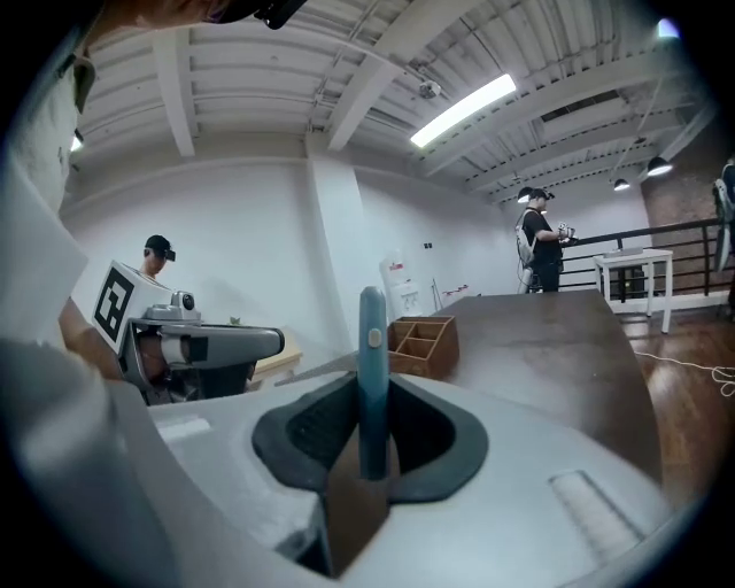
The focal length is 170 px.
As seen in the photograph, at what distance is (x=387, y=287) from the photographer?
2.218 metres

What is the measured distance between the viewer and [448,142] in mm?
2160

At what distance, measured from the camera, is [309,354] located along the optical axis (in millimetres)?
1724

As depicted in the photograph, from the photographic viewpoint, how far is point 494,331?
1.657ft

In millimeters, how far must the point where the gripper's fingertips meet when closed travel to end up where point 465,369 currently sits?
381

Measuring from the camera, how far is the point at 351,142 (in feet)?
6.565

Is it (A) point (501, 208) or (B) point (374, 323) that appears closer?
(B) point (374, 323)

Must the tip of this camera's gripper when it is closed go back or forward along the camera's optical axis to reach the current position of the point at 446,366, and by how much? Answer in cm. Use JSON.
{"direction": "forward", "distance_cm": 28.2}

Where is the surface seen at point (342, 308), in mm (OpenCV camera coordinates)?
(-267, 185, 1694)

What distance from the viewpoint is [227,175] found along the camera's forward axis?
132.8 cm

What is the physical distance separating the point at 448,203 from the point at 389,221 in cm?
173.2

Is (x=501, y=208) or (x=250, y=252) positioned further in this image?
(x=501, y=208)

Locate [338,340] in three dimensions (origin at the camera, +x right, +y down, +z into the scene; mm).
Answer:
(-356, 574, 1897)

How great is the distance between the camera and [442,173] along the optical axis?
318.8 cm

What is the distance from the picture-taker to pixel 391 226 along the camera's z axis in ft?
7.848

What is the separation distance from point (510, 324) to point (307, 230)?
74.55 inches

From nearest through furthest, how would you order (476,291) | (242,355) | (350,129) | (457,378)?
1. (242,355)
2. (457,378)
3. (350,129)
4. (476,291)

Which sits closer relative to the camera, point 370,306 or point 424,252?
point 370,306

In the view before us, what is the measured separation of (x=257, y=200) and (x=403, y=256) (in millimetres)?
1770

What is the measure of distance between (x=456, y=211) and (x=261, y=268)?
3723 mm

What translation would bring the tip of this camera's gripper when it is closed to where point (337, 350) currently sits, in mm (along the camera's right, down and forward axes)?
(-363, 639, 1777)

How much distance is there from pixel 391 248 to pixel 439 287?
112.2 centimetres

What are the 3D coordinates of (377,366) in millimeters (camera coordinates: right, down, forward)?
(4, 41, 88)

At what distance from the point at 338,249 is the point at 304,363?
4.057ft

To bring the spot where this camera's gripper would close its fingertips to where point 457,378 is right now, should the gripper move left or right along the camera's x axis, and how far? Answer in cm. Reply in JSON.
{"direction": "right", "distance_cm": 20.5}

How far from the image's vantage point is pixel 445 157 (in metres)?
2.317

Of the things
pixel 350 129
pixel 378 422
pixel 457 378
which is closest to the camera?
pixel 378 422
